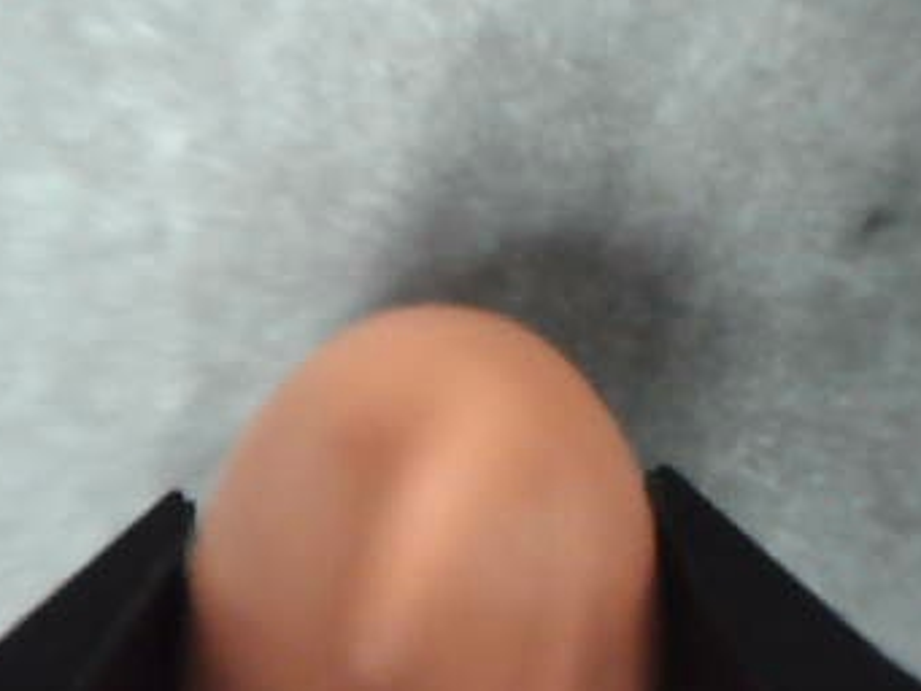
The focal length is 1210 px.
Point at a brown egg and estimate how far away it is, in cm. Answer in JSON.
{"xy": [425, 649], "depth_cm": 8.3}
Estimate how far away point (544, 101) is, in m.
0.139
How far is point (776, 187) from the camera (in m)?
0.135
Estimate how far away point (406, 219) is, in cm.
14.1
